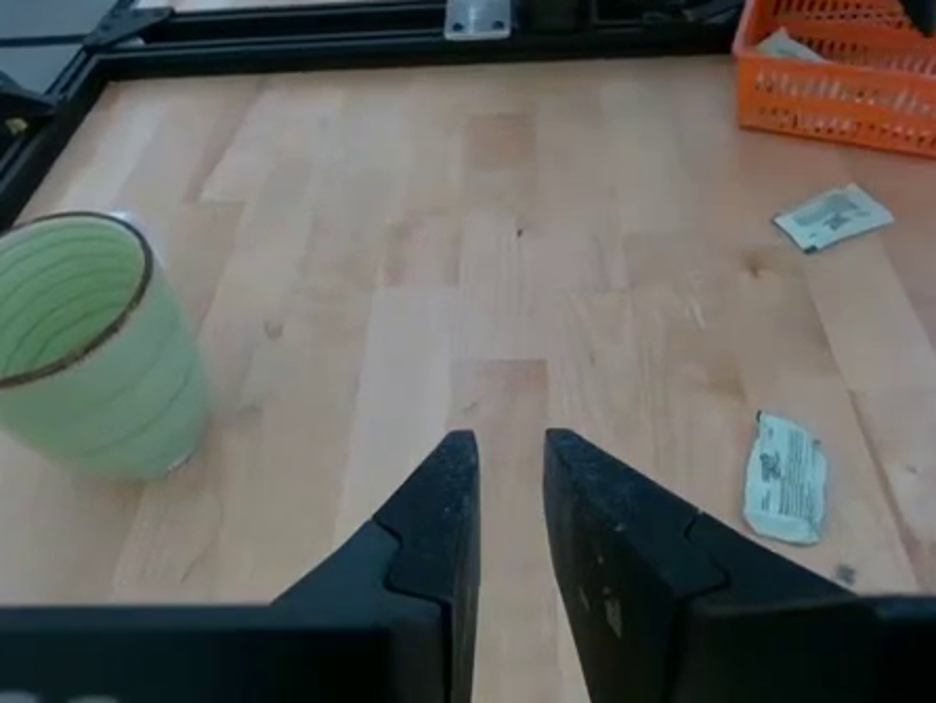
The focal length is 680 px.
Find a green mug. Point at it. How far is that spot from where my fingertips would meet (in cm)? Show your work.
Where the fingertips would meet: at (504, 451), depth ≈ 11.0 cm
Green mug: at (51, 334), depth ≈ 29.7 cm
Ahead = object depth − fingertip depth = 29.7 − 11.0 = 18.7 cm
Right of the fingertips ≈ -18.2 cm
Down from the fingertips ≈ -1.8 cm
Straight-line distance = √(ahead² + right² + down²) = √(18.7² + (-18.2)² + (-1.8)²) = 26.2 cm
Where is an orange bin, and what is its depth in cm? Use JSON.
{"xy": [905, 91], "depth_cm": 38.2}
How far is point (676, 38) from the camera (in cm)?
50.3
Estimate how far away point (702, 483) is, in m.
0.294
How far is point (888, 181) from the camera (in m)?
0.404
